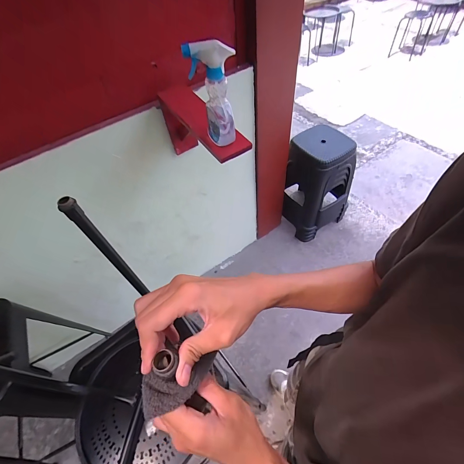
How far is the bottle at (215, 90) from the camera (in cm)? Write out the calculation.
Endpoints: (205, 40), (232, 143)
True size ≈ 22.3 cm
Apparent size = √((232 − 205)² + (143 − 40)²) = 106 px
Focal length ≈ 260 px
Depth = focal length × true size / apparent size = 260 × 22.3 / 106 = 54.7 cm
